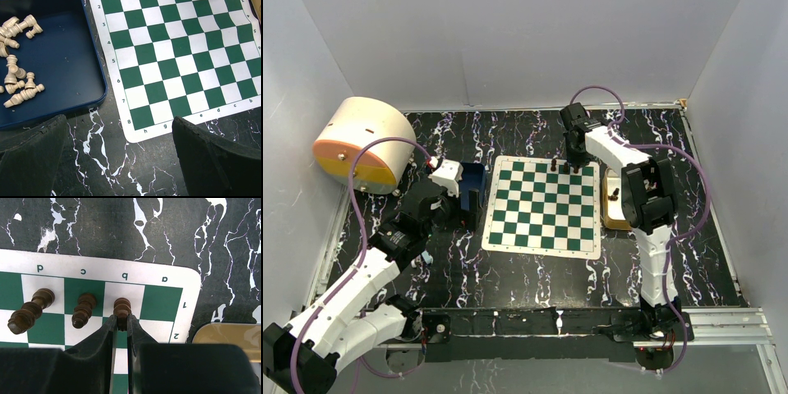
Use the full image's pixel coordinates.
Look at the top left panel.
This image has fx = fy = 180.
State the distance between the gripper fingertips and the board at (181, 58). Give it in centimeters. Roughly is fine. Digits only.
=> 25
